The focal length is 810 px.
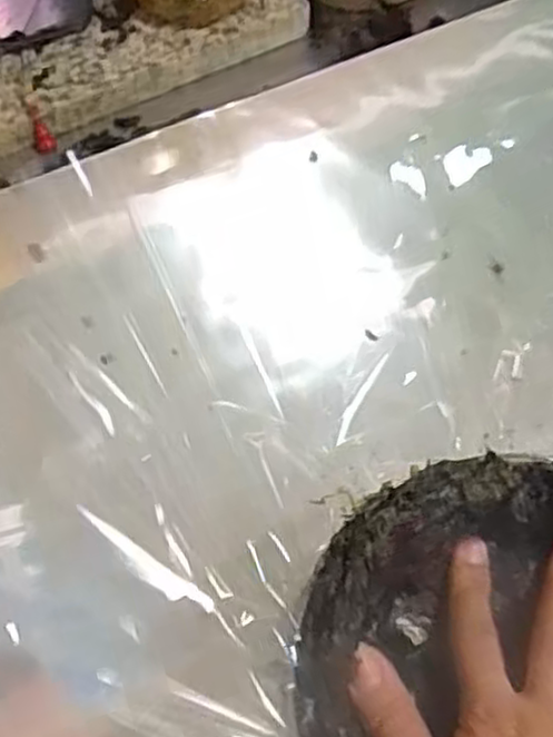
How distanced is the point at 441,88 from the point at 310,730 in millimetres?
453

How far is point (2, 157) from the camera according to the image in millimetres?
565

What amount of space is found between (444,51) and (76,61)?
0.839ft

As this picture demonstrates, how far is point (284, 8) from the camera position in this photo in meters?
0.62

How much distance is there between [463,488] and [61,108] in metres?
0.40

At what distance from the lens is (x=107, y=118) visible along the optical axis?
1.926ft

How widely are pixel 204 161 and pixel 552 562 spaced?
0.36 meters

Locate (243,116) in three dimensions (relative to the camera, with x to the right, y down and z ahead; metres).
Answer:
(-0.025, -0.168, 0.573)

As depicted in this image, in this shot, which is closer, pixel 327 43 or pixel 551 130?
pixel 551 130

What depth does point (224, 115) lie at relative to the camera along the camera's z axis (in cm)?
57.6

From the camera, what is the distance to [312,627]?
30.6cm

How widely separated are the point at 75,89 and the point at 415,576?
0.41m

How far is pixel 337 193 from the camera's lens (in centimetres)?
57.1

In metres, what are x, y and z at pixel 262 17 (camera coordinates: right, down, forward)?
(-0.013, -0.247, 0.614)

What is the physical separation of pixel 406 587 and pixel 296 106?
1.144ft

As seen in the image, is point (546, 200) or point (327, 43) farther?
point (327, 43)

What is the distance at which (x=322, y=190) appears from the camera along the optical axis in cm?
57.2

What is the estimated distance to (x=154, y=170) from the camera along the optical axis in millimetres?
576

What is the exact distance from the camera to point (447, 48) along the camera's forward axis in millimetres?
605

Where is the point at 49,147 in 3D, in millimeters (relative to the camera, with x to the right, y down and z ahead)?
(-158, -150, 571)
